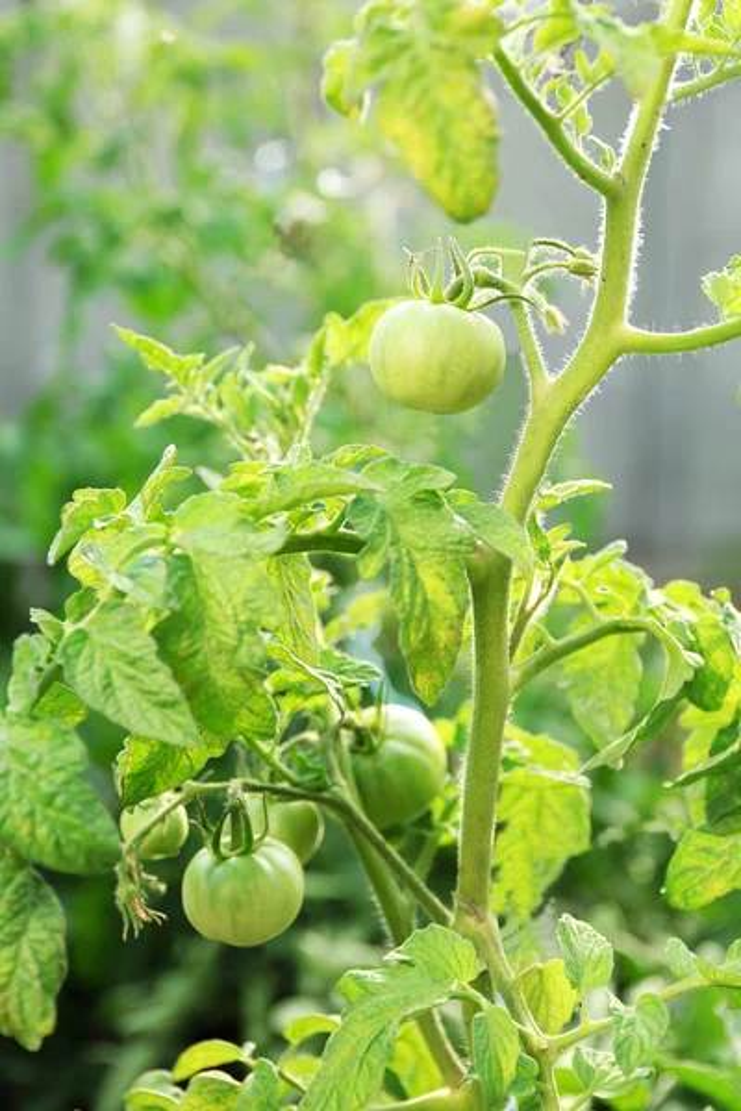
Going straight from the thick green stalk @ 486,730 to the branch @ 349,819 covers 0.085 metres.
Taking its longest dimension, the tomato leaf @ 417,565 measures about 0.082 metres.
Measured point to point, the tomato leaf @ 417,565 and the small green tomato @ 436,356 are 0.089 metres apart.
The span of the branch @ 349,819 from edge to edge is 0.007 metres.
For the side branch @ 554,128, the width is 0.006 metres.
